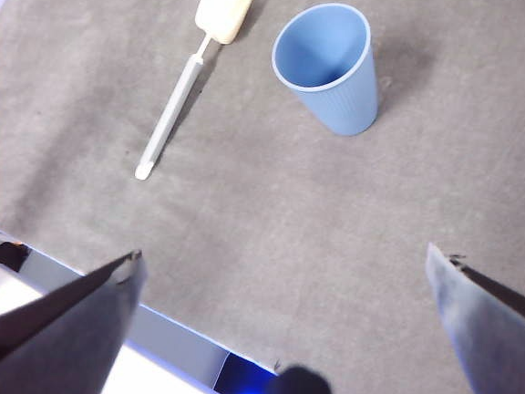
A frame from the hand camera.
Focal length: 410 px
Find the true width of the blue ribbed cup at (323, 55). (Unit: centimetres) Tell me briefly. The estimated width of the blue ribbed cup at (323, 55) is 7.7 centimetres.
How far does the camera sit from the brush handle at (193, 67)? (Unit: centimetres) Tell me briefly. Along the camera's viewing axis, the brush handle at (193, 67) is 50.3 centimetres out.
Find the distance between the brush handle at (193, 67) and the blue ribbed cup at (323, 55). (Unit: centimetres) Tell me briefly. Straight-line distance, the brush handle at (193, 67) to the blue ribbed cup at (323, 55): 18.8 centimetres.
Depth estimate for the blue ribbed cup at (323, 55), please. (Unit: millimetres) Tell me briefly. Along the camera's viewing axis, the blue ribbed cup at (323, 55) is 390 millimetres out.
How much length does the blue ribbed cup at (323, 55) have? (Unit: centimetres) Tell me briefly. The maximum extent of the blue ribbed cup at (323, 55) is roughly 11.0 centimetres.
